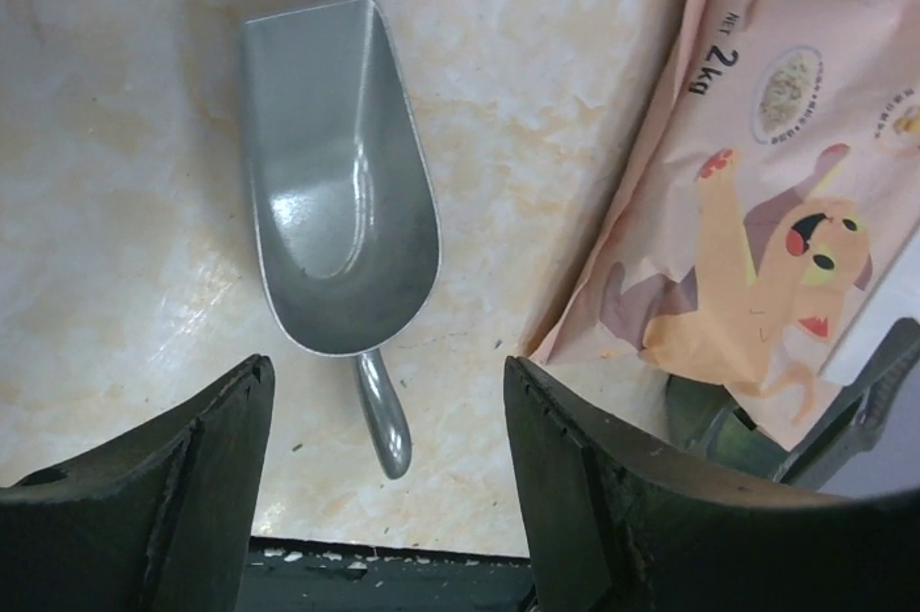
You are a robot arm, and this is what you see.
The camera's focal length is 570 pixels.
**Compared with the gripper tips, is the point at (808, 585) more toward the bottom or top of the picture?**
Bottom

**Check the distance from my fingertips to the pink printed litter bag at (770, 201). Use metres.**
0.290 m

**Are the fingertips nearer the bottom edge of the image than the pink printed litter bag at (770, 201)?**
Yep

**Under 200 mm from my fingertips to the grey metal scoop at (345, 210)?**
Yep

